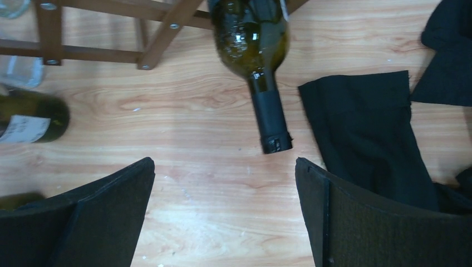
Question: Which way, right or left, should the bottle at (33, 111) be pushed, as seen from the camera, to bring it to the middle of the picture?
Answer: right

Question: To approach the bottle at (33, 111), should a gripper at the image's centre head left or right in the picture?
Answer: left

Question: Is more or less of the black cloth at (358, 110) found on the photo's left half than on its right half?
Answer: less

